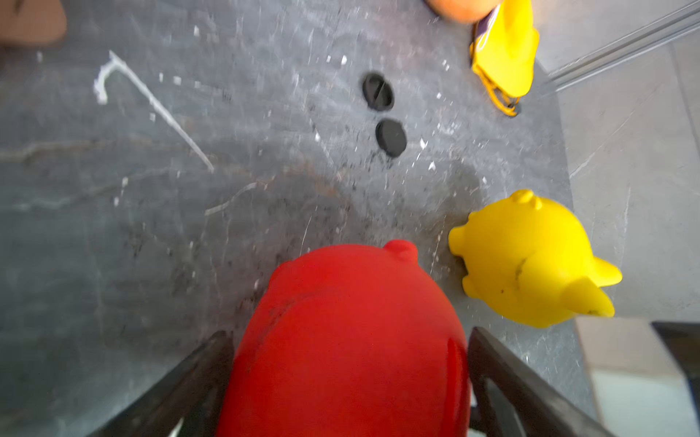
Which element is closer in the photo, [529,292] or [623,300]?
[529,292]

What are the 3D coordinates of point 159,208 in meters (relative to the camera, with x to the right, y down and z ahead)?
(-0.098, 0.000, 0.126)

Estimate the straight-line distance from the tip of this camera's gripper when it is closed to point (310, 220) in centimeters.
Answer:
9.3

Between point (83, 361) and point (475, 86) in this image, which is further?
point (475, 86)

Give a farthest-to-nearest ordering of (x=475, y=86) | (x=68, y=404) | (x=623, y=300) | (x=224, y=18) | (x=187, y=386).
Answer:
(x=623, y=300) → (x=475, y=86) → (x=224, y=18) → (x=68, y=404) → (x=187, y=386)

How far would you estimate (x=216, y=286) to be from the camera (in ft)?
0.444

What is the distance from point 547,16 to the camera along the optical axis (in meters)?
0.491

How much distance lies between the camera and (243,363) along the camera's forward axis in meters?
0.081

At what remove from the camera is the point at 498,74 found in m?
0.371

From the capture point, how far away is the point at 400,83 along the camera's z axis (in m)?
0.255

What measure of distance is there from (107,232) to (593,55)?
87.8cm

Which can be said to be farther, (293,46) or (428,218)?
(428,218)

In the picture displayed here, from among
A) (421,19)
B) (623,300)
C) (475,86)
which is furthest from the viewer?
(623,300)

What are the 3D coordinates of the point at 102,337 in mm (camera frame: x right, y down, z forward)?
(-109, 53, 108)

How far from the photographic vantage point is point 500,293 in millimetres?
221

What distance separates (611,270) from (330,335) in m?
0.260

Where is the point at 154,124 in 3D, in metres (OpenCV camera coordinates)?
(-0.103, -0.042, 0.130)

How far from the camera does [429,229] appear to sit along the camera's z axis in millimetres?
247

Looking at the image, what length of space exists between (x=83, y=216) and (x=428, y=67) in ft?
1.056

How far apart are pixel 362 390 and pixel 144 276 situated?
0.115 m

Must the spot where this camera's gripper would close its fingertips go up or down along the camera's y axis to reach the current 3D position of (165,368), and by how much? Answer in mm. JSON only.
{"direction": "down", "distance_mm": 22}

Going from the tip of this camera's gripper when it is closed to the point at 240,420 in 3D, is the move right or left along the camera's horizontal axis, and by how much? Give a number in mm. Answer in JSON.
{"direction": "left", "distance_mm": 31}

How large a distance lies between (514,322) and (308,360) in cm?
34.3

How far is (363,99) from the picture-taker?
221mm

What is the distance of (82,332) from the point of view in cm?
10.5

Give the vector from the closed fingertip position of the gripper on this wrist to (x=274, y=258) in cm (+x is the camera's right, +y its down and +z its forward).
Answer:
(-4.7, -2.2, 6.0)

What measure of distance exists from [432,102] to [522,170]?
23.3cm
